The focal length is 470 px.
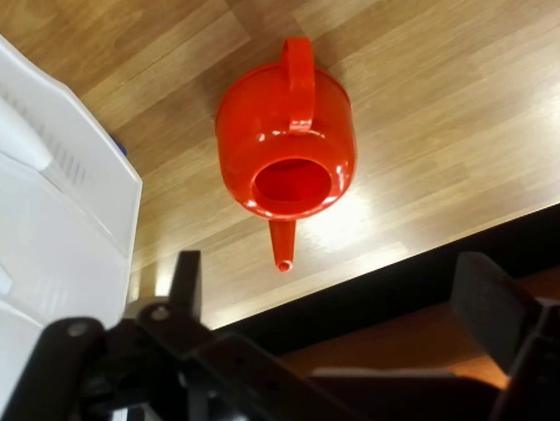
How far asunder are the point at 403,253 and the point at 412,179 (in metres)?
0.128

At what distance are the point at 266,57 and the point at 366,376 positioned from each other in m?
0.313

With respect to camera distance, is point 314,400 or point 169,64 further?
point 169,64

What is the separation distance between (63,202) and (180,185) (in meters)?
0.212

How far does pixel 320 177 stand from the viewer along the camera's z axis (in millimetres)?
364

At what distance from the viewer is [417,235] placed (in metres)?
0.555

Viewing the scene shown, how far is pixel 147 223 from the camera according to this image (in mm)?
508

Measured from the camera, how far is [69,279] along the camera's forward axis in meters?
0.243

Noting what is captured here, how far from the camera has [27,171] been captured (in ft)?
0.782

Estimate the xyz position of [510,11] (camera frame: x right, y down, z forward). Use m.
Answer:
(0.167, -0.145, 0.355)

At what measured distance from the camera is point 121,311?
0.294m

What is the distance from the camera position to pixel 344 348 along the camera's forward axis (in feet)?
7.209

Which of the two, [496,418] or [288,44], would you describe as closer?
[496,418]

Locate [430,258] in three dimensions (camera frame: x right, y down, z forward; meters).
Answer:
(0.646, 0.207, 2.080)

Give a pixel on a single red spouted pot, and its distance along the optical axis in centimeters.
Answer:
[275,146], 32.6 centimeters

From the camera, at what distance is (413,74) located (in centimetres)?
39.2

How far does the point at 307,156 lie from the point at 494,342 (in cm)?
20.7

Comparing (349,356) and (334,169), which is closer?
(334,169)
